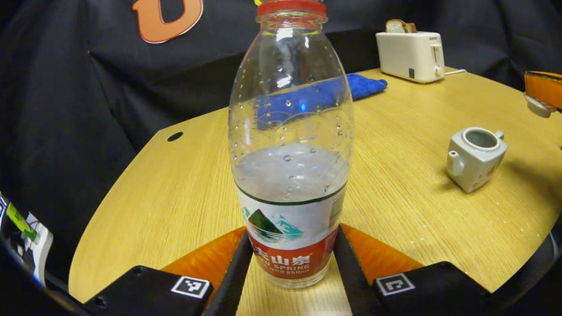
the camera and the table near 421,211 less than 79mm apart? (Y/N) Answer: N
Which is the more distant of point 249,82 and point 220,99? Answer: When point 249,82 and point 220,99 are compared by camera distance, the farther is point 220,99.
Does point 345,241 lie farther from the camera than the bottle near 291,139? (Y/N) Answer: Y
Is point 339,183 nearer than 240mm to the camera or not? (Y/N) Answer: Y
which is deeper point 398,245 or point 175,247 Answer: Measured from the camera, the farther of point 398,245 and point 175,247 is point 175,247.
